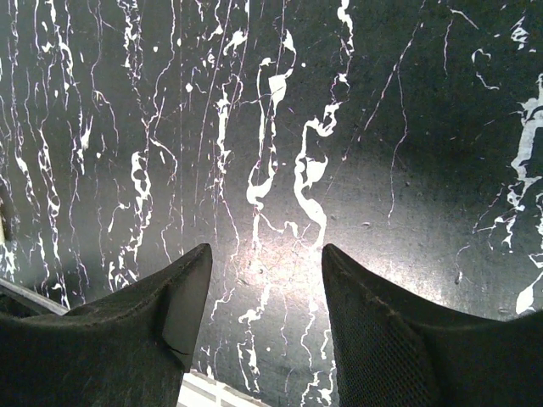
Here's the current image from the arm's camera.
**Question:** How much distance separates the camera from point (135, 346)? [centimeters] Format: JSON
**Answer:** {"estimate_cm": 6.6}

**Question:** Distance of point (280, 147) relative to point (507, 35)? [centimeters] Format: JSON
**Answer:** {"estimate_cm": 13.8}

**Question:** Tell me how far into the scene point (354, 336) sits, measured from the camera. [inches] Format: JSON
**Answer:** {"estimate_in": 3.6}

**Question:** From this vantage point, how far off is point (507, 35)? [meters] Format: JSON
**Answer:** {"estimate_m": 0.162}

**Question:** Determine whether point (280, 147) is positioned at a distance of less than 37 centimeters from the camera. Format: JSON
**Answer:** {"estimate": true}

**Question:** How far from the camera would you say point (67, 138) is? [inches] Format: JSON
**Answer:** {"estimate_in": 14.0}

